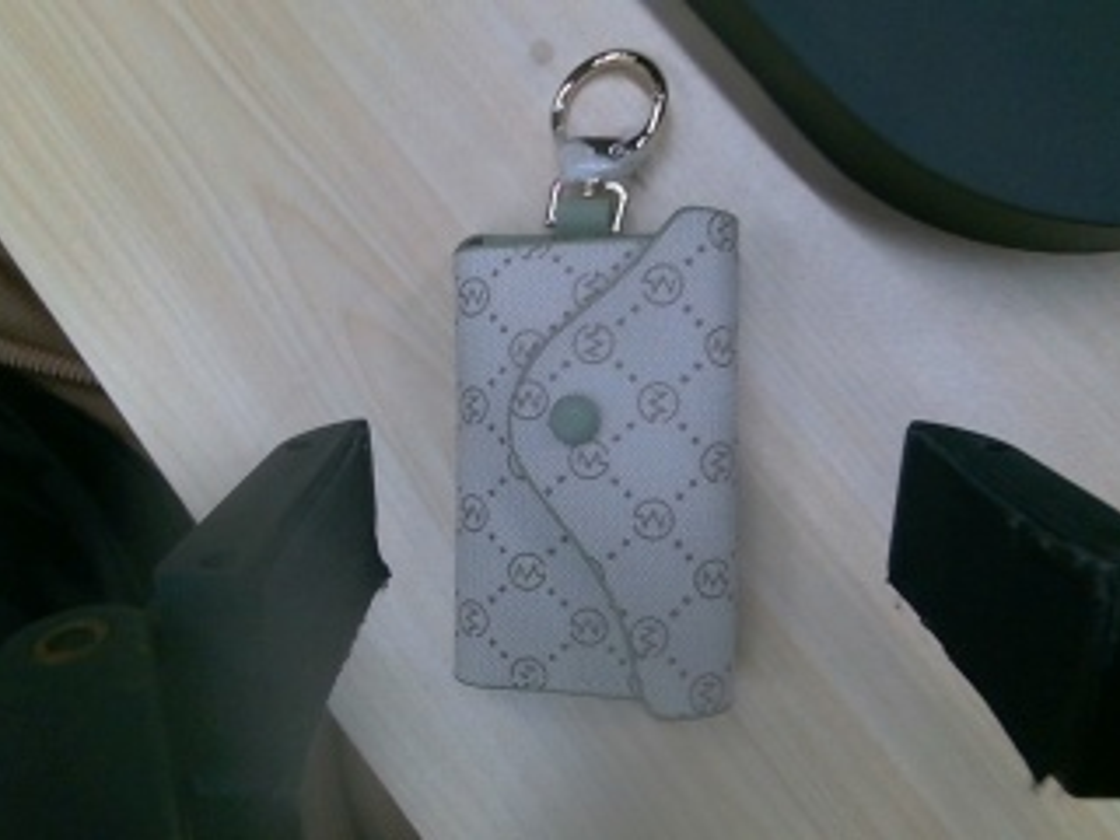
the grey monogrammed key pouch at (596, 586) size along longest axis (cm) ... 10
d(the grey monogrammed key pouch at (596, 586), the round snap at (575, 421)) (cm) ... 4
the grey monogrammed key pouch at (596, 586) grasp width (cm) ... 6
